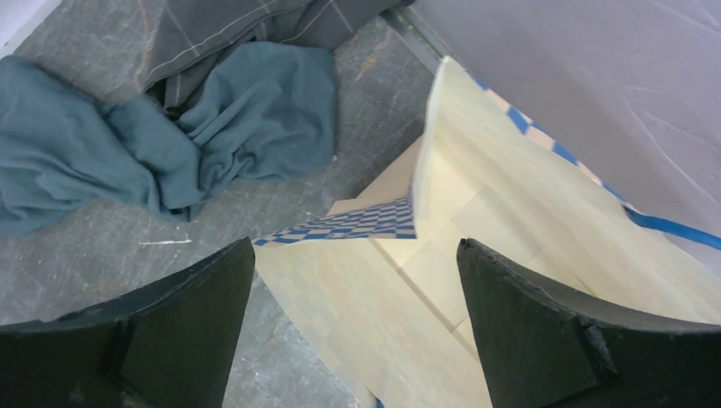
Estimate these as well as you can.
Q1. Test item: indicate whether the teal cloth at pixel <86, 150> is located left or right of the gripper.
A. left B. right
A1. A. left

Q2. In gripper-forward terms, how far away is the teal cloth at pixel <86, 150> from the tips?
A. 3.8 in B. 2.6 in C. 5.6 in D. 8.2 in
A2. D. 8.2 in

